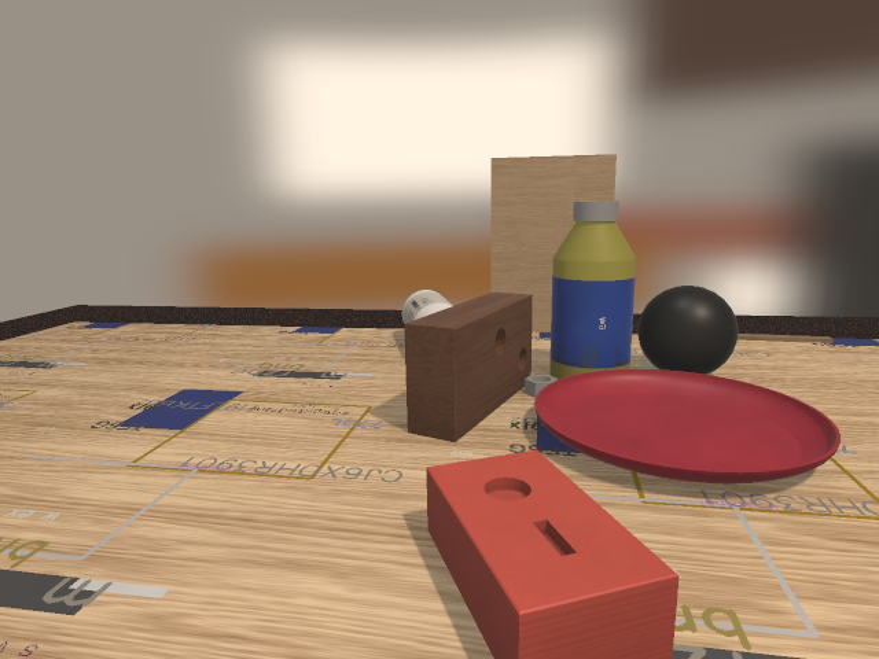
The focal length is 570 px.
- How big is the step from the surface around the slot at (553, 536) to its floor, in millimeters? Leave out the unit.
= 5
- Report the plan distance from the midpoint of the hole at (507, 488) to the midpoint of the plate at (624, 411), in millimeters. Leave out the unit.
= 150
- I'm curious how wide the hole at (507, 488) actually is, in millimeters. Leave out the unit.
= 17
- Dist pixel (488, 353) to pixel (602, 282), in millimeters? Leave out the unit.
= 99
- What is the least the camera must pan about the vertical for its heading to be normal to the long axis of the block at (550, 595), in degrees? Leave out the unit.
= 73
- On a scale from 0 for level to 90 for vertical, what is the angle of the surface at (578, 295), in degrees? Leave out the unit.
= 90
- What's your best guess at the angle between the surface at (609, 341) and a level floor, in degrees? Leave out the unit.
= 90
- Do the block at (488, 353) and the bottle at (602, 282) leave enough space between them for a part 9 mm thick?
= yes
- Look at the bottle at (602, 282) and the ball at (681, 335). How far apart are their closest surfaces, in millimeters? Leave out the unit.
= 8
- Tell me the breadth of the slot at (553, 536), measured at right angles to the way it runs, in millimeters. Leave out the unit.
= 5
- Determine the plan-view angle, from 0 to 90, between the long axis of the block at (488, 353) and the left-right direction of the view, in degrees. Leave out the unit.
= 61
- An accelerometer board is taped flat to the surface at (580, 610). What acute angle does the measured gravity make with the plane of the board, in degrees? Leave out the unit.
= 0
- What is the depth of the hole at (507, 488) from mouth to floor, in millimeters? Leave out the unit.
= 5
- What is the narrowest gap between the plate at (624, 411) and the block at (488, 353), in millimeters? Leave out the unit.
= 27
